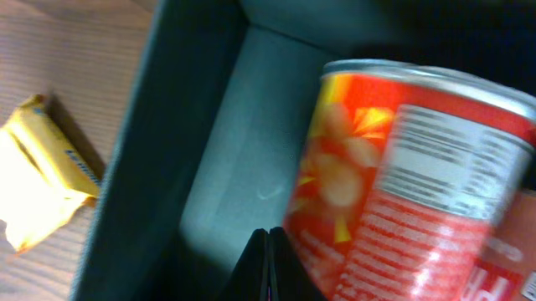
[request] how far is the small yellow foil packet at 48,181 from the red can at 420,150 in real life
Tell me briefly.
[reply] Around 175 mm, point to point.
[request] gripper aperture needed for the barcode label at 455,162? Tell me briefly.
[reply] Something like 24 mm.
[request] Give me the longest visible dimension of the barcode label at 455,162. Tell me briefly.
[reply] I make the barcode label at 455,162 about 39 mm.
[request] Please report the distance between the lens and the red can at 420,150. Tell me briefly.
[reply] Roughly 73 mm.
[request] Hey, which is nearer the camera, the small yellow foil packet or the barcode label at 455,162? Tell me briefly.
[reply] The barcode label is closest.
